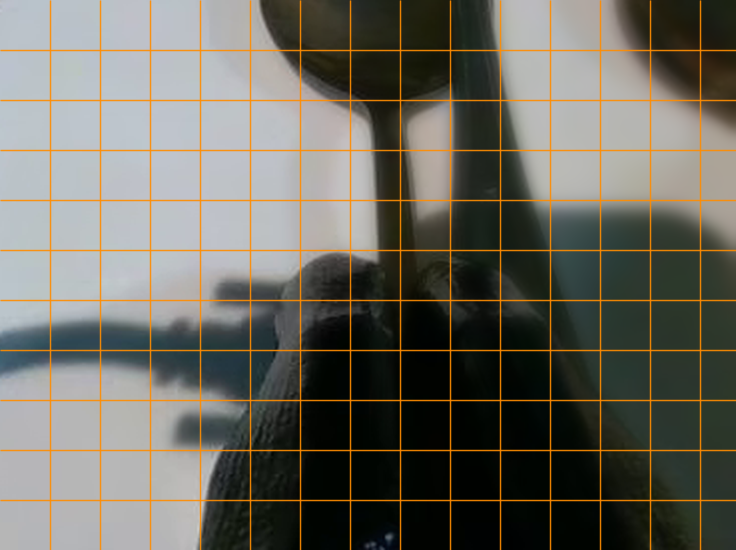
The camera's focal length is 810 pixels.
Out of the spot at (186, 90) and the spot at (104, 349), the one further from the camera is the spot at (186, 90).
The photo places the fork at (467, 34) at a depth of 0.143 m.
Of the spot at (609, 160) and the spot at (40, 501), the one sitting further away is the spot at (609, 160).
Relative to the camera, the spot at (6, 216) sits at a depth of 0.120 m.
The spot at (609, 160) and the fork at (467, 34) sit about 0.040 m from each other.
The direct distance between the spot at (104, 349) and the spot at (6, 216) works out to 0.030 m.
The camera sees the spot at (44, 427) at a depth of 0.101 m.
